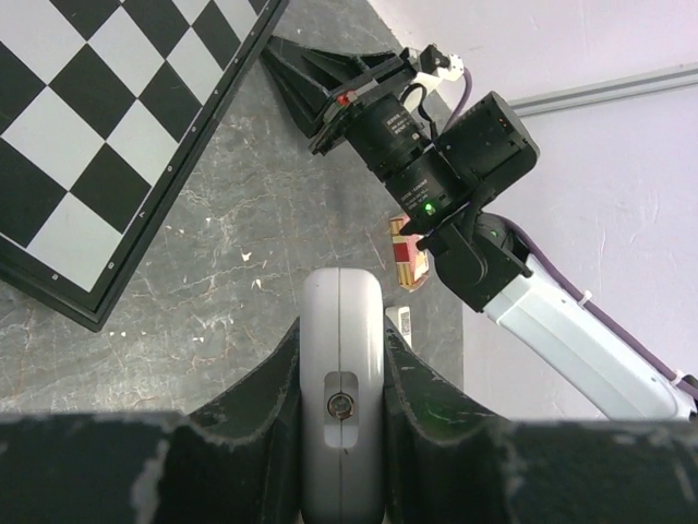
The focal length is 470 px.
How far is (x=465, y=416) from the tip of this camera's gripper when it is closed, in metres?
0.080

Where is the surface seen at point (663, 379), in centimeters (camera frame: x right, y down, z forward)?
(26.0, 9.7, 38.5)

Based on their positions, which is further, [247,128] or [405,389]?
[247,128]

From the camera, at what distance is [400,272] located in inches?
24.58

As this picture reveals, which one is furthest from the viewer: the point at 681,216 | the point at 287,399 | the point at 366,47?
the point at 681,216

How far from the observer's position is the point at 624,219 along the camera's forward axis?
80.8cm

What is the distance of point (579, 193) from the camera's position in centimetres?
84.7

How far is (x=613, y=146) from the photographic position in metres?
0.829

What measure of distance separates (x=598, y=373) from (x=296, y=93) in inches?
13.56

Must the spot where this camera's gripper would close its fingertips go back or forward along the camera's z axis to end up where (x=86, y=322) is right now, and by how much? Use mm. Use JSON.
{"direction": "forward", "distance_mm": 84}

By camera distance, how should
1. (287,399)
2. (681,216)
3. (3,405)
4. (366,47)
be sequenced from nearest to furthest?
(287,399) < (3,405) < (366,47) < (681,216)

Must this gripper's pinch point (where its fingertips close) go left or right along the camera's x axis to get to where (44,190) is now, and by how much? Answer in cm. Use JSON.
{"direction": "left", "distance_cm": 14.1}

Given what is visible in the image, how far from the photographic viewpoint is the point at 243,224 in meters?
0.369

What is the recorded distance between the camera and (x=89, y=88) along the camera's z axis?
0.241m

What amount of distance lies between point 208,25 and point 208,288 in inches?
7.05

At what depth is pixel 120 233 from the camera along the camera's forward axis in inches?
9.94

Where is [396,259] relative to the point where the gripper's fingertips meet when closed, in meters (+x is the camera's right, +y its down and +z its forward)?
(0.064, -0.023, 0.472)

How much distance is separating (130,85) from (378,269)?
0.369 metres

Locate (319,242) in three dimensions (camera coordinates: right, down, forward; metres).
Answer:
(-0.029, -0.019, 0.461)

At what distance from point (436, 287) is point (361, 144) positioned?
1.337 ft

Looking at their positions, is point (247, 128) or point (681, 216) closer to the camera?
point (247, 128)

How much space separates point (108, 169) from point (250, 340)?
170 mm

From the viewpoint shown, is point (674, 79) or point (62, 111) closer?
point (62, 111)

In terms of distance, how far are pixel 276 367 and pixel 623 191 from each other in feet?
2.890

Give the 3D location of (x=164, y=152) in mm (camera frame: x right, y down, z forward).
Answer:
(-110, -65, 280)

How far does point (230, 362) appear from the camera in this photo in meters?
0.348

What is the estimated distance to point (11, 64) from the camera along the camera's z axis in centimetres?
20.9
